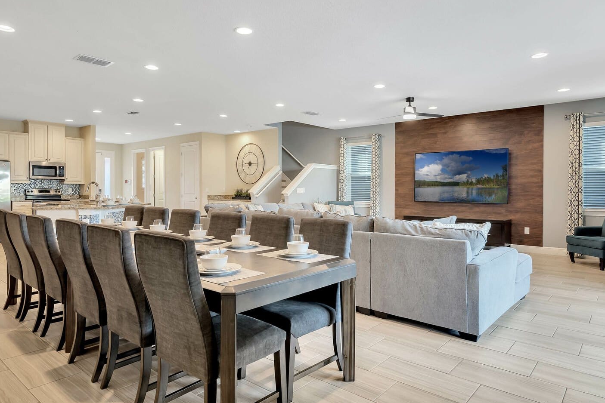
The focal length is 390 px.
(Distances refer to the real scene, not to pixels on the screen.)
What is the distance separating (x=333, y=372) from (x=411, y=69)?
3.44 m

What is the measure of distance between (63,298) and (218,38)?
8.16ft

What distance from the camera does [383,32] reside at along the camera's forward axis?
334 cm

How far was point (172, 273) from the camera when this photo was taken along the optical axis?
1638 mm

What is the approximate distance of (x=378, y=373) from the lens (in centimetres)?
246

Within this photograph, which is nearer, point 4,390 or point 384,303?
point 4,390

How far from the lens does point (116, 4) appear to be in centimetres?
283

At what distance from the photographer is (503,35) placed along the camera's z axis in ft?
11.2

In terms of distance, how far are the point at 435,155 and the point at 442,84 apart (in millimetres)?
2933

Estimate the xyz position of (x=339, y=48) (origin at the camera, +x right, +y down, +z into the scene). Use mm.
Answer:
(372, -1513, 3761)

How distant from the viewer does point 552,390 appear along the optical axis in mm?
2270

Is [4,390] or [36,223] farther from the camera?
[36,223]

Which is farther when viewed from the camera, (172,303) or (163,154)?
(163,154)

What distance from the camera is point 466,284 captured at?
9.63 feet

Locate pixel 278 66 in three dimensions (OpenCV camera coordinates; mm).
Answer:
(-271, -1532, 4315)

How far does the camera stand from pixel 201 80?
16.0ft

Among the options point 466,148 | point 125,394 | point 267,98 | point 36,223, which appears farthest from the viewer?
point 466,148

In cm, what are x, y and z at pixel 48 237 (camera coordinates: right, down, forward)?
(-181, 25, 277)

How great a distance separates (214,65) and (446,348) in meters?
3.60

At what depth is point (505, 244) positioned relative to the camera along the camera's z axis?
22.3ft

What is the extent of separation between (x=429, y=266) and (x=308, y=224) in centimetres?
109

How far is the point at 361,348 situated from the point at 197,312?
5.32ft

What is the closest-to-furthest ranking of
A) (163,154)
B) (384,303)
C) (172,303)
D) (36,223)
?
(172,303) → (36,223) → (384,303) → (163,154)
